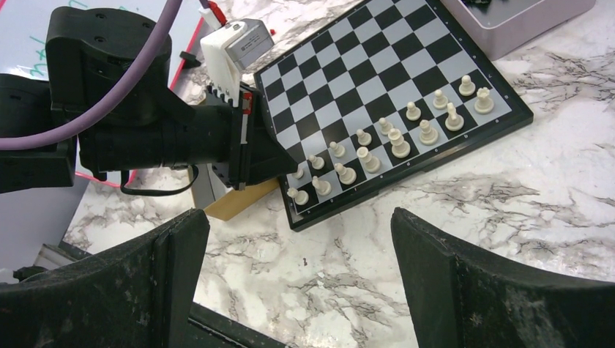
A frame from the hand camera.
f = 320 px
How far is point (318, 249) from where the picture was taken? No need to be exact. About 38 cm from the camera.
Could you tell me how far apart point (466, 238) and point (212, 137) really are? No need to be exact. roughly 26 cm
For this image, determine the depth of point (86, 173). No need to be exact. Maybe 57 cm.
